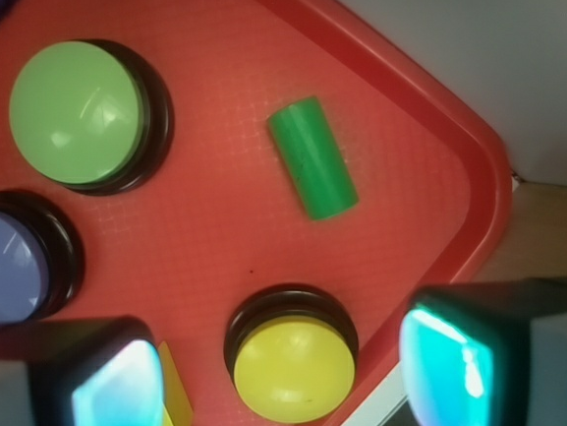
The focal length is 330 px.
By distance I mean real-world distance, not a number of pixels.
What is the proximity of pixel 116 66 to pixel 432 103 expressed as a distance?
0.166 metres

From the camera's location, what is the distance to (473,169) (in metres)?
0.196

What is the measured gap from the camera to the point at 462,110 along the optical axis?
0.182 meters

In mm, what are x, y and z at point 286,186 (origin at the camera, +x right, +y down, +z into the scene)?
(2, -16, 196)

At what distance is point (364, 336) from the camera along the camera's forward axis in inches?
8.39

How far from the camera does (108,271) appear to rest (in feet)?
0.652

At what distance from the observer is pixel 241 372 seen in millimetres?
176

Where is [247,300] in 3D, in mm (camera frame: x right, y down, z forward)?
(-23, 54, 200)

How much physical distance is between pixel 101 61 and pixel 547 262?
0.244 meters

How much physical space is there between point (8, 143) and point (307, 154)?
0.185m

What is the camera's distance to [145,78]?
162 millimetres

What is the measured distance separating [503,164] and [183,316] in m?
0.218

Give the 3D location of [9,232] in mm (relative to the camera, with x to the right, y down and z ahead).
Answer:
(-149, 10, 163)

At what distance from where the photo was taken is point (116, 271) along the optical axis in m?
0.199

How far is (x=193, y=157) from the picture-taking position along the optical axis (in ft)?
0.624

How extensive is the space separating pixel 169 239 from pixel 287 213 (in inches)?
2.90

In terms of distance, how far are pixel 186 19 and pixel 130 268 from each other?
15.2 centimetres

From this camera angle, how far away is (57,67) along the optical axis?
14.5 centimetres
